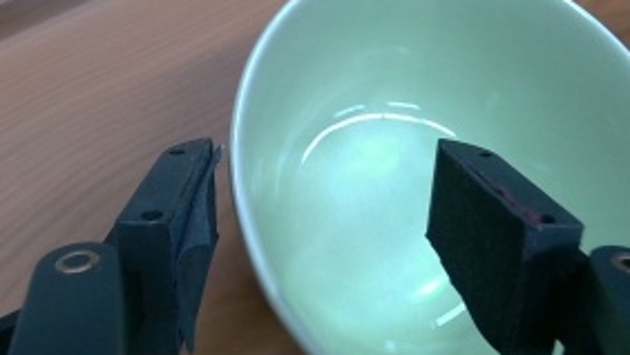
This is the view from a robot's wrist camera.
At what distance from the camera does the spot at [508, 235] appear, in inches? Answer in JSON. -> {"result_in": 3.1}
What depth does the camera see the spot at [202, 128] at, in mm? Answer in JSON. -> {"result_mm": 167}
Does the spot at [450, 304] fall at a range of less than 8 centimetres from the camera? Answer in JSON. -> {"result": false}
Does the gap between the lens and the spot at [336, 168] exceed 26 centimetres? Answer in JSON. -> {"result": false}
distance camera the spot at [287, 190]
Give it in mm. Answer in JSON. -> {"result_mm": 163}
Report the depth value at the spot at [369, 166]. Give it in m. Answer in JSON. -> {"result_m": 0.176}
